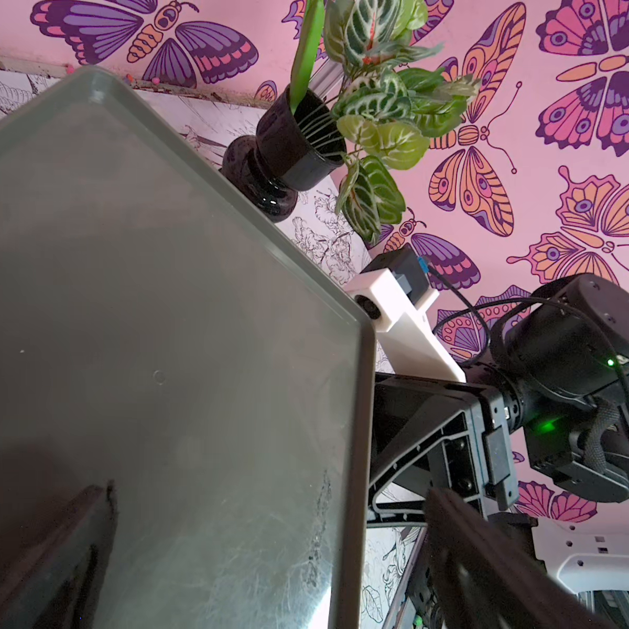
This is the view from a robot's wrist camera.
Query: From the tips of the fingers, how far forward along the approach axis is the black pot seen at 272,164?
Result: 333 mm.
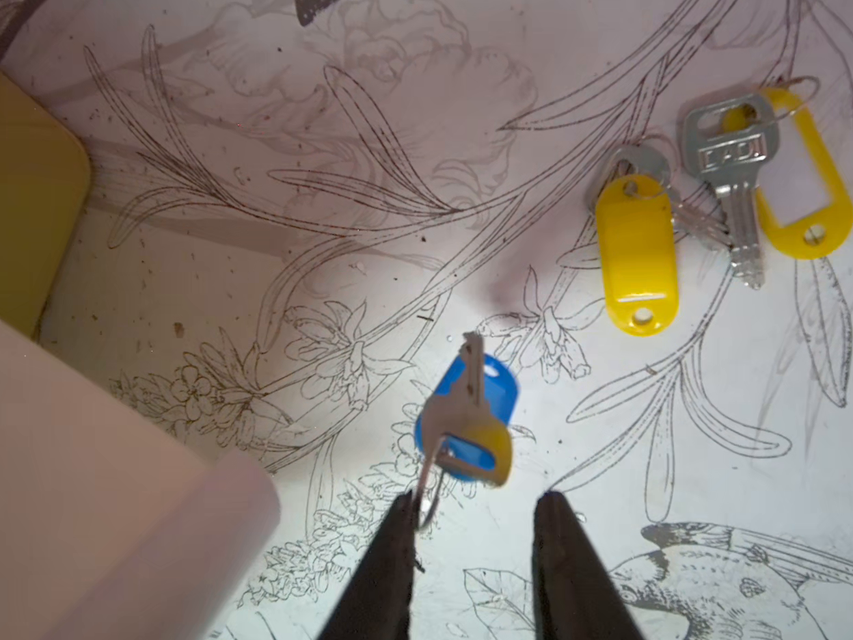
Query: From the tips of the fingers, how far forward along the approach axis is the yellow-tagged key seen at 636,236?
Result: 68 mm.
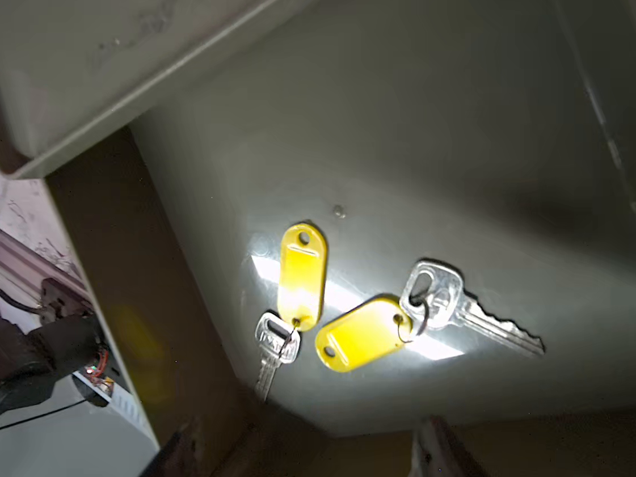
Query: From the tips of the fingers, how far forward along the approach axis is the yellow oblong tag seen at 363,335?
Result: 69 mm.
